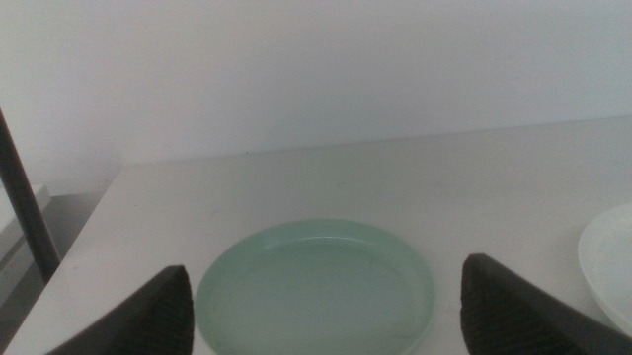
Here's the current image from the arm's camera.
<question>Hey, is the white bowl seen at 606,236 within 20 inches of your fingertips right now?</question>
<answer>Yes.</answer>
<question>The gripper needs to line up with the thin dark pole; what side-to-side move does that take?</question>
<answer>Just about 10.6 inches to the left.</answer>
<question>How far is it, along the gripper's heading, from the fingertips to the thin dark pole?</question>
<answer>I'd say 10.7 inches.</answer>
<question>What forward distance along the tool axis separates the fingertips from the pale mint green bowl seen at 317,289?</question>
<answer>8.4 inches ahead.</answer>
